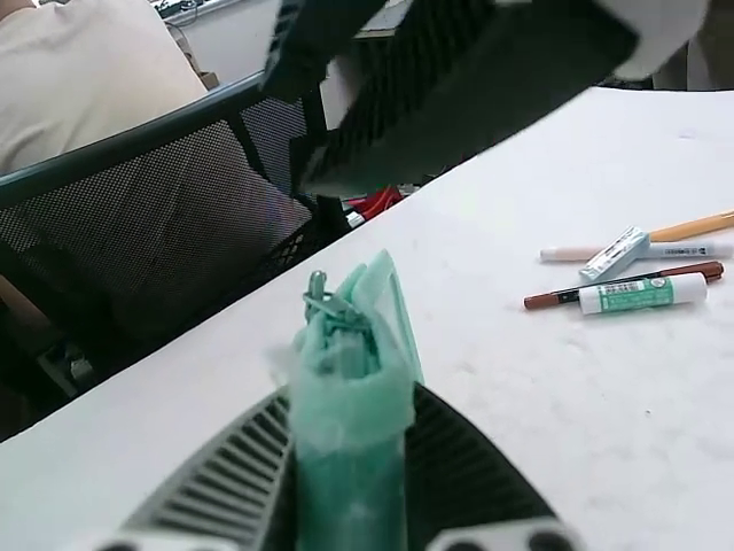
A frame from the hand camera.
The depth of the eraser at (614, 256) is 40 centimeters.
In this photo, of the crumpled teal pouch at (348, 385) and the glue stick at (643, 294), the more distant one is the glue stick.
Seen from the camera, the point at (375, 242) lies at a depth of 57 centimeters.
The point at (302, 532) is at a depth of 10 centimeters.
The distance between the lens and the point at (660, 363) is 33 centimeters.
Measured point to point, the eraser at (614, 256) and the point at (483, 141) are 35 centimeters apart.
